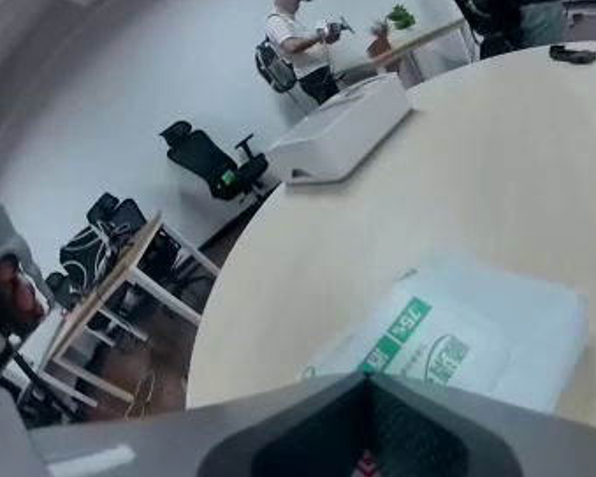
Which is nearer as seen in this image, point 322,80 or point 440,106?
point 440,106

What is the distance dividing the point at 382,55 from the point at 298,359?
81.31 inches

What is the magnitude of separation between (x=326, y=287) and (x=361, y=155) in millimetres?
248

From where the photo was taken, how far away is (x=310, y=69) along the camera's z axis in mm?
1788

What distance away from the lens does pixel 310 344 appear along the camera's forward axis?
0.734 ft

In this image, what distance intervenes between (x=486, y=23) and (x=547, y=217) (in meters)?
0.977

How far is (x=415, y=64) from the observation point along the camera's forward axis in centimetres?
242.7

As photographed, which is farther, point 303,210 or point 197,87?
point 197,87

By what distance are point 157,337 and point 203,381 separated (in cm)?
244.8

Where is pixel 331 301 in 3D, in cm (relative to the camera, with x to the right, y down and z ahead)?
(3.0, 6.0, 24.4)

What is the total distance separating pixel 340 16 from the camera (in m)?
2.108

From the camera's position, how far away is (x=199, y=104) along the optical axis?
7.681 ft

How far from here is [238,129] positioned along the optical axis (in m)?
2.509

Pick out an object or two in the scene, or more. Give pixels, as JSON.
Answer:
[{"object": "pack", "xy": [486, 328]}]

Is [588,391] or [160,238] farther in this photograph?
[160,238]

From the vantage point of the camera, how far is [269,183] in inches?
110.79

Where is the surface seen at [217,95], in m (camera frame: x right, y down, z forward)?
(-0.791, -1.294, 2.330)

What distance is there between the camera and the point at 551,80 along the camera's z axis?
26.3 cm
